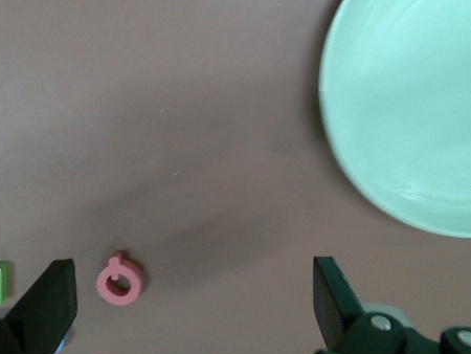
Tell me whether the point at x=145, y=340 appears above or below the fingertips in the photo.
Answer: below
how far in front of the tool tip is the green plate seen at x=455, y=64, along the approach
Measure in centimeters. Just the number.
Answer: 9.9
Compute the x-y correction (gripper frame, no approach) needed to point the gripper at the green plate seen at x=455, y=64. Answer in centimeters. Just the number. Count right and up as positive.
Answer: [16.0, 8.3]
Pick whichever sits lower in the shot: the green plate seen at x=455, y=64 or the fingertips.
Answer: the fingertips
